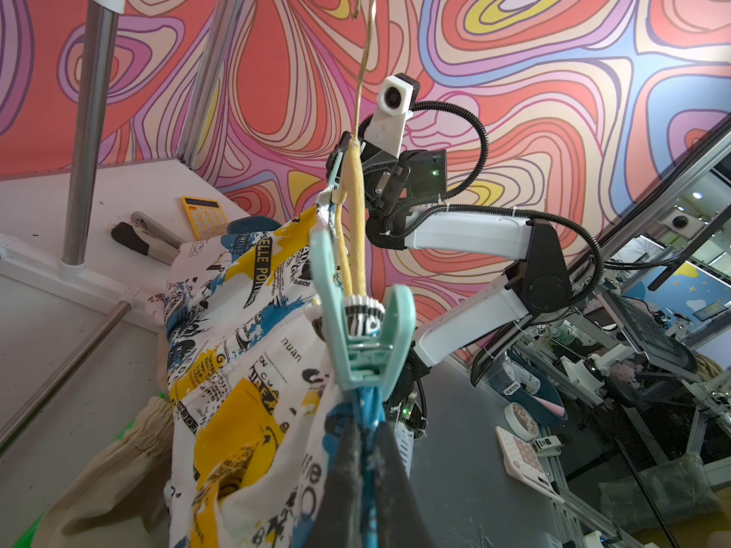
Question: What's the z-distance of the shorts at pixel (230, 379) from the camera? Round it.
Answer: around 25cm

Question: Which lies at a shorter distance from the camera: the spot at (549, 41) or the spot at (29, 376)?
Answer: the spot at (29, 376)

Question: How far is the spot at (549, 41) from the spot at (558, 360)? Round it.
Answer: around 111cm

Question: Between the spot at (558, 360) and the spot at (488, 437), what's closest to the camera?
Answer: the spot at (488, 437)

Question: Checking: how far is the spot at (427, 243) from my camera right now? Round it.
Answer: around 49cm

Question: For the log: distance between the shorts at pixel (230, 379) and the spot at (29, 376)? Round it.
Answer: around 30cm

Question: Estimate the camera's range to the spot at (455, 451). Round it.
Answer: around 65cm

Question: At what distance from the camera does the spot at (515, 113) appear? Round it.
Answer: around 66cm

